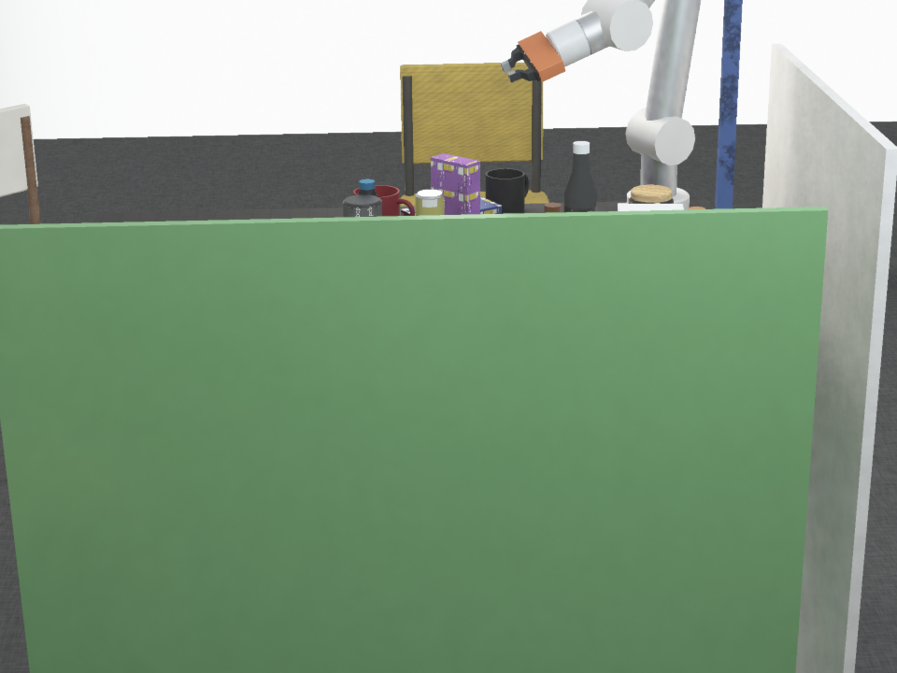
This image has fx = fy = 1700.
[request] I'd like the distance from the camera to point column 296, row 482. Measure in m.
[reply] 2.74 metres.
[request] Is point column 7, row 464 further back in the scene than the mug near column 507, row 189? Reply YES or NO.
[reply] NO.
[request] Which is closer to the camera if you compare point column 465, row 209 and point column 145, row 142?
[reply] Point column 465, row 209.
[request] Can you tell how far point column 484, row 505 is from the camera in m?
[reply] 2.76 metres.
